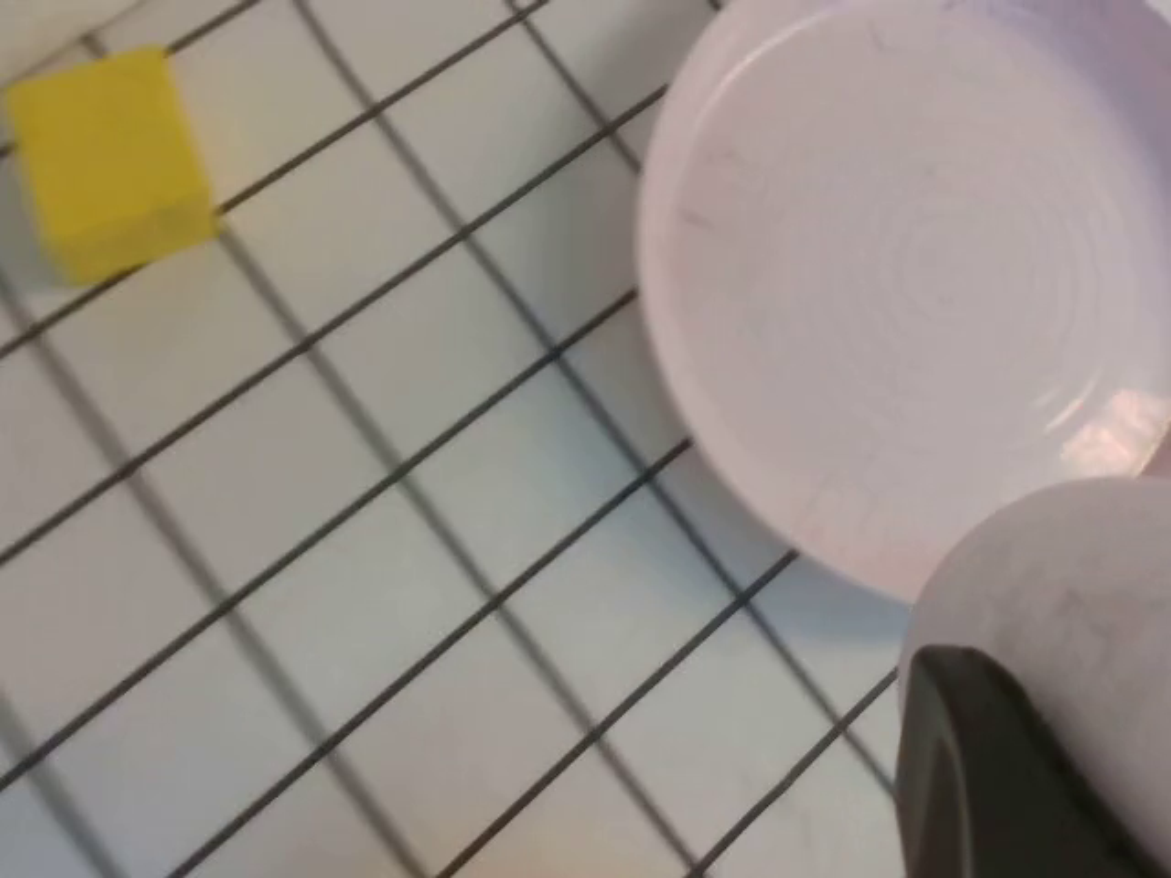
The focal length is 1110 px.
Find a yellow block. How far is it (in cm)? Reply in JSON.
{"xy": [108, 163], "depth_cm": 29.1}
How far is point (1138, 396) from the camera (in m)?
0.345
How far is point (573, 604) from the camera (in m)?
0.319
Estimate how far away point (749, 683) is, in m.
0.327
